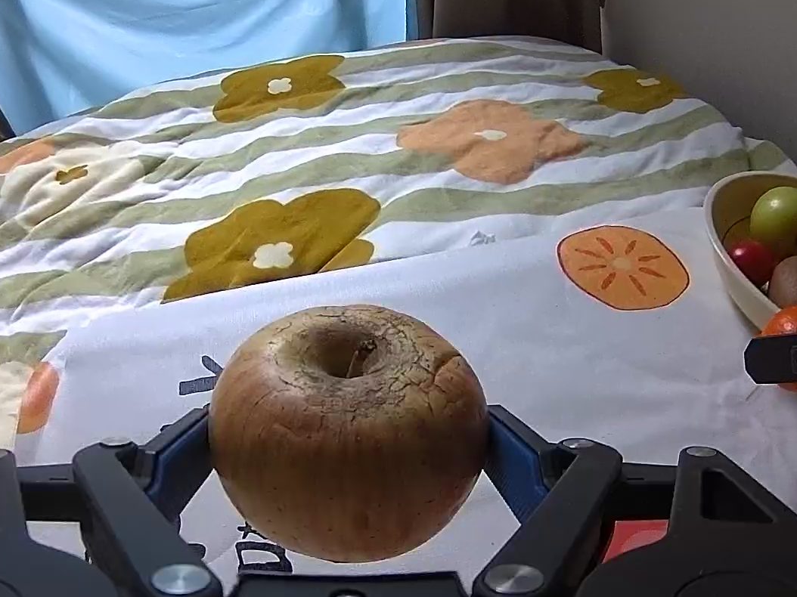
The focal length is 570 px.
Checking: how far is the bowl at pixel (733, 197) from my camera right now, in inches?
12.7
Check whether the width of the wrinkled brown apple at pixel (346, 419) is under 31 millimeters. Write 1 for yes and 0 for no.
0
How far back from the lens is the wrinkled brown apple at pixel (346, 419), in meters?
0.116
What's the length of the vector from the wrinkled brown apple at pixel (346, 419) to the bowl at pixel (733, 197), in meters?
0.350
